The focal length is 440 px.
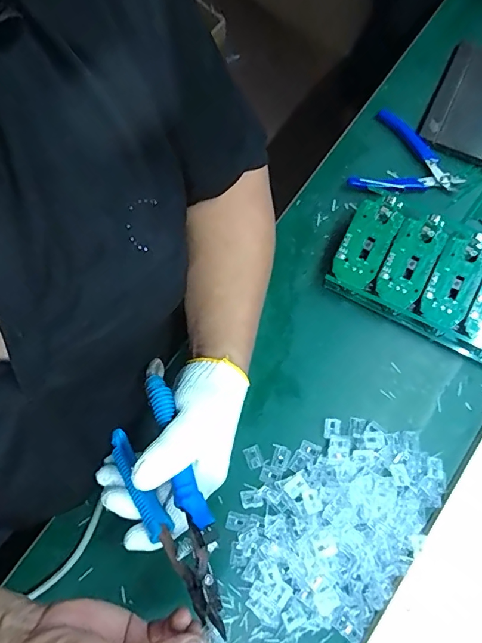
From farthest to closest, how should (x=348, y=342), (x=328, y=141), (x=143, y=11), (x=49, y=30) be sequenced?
(x=328, y=141), (x=348, y=342), (x=143, y=11), (x=49, y=30)

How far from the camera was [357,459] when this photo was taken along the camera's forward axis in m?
0.413

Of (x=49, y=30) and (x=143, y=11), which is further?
(x=143, y=11)

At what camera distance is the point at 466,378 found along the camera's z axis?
442 millimetres

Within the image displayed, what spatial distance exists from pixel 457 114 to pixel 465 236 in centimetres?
16.3

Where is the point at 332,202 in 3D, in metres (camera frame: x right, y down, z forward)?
(0.100, -0.128, 0.484)

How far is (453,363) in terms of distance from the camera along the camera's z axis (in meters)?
0.448

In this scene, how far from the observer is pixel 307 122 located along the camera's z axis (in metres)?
1.144

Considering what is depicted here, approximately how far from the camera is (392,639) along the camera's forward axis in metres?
0.413

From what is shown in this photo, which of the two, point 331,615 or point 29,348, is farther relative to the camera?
point 331,615

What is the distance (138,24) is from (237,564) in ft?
1.359

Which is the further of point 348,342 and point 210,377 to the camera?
point 348,342

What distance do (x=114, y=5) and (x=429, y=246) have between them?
33.5 centimetres

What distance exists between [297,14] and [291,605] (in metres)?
1.146

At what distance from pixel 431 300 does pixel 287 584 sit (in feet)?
0.983

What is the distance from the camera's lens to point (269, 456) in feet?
1.396

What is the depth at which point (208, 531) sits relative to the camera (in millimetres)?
308

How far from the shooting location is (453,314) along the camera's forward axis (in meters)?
0.426

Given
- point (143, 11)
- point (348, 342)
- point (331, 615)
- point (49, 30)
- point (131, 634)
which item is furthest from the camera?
point (348, 342)

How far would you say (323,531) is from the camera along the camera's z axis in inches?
15.42

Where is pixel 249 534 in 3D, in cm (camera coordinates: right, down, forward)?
(0.8, 20.0, 40.5)

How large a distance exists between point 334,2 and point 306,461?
96.0cm

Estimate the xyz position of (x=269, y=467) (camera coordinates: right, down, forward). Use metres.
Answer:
(0.029, 0.142, 0.422)
